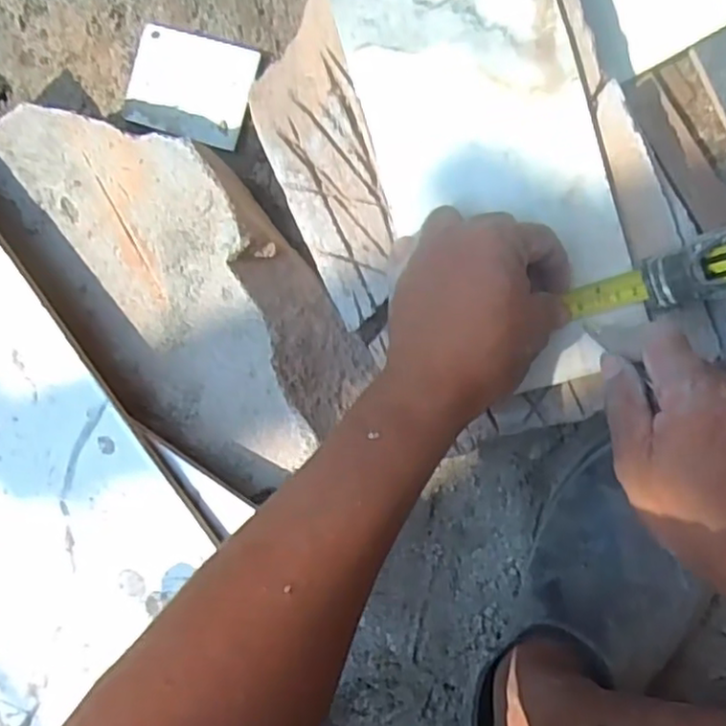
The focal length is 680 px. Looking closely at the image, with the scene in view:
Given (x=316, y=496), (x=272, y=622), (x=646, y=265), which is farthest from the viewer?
(x=646, y=265)

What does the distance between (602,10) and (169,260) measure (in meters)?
0.317

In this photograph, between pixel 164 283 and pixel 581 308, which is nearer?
pixel 581 308

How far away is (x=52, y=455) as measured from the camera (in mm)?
418

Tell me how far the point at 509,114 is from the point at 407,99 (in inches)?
2.29

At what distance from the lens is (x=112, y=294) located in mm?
430

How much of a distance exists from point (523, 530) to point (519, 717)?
13.0cm

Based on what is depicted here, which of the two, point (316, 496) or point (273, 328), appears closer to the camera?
point (316, 496)

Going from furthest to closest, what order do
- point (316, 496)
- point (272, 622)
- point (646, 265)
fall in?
1. point (646, 265)
2. point (316, 496)
3. point (272, 622)

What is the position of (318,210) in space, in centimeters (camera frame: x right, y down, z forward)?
(-2.7, -9.2, 40.7)

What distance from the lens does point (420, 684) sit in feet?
1.649

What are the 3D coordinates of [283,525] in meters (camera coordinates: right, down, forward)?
(-0.030, 0.061, 0.256)

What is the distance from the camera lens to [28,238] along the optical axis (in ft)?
1.435

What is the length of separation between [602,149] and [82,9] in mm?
396

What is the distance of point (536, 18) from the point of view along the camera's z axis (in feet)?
1.233

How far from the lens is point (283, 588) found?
0.773 ft

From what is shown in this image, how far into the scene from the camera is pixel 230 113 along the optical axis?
1.580 ft

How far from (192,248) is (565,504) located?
0.286 m

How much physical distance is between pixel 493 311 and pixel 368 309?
119mm

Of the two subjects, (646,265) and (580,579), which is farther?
(580,579)

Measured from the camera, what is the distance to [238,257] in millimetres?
419

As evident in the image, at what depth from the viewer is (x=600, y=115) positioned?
1.249 ft

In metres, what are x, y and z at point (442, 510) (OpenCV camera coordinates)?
(0.058, 0.108, 0.496)
